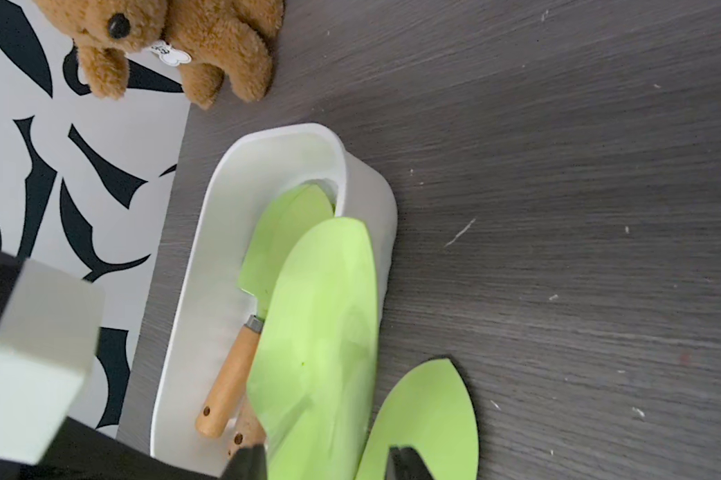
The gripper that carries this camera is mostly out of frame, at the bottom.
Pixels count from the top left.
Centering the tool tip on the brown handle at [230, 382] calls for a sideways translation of 7.8 cm left.
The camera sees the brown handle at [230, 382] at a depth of 34.4 cm.
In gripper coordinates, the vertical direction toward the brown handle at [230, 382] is down.
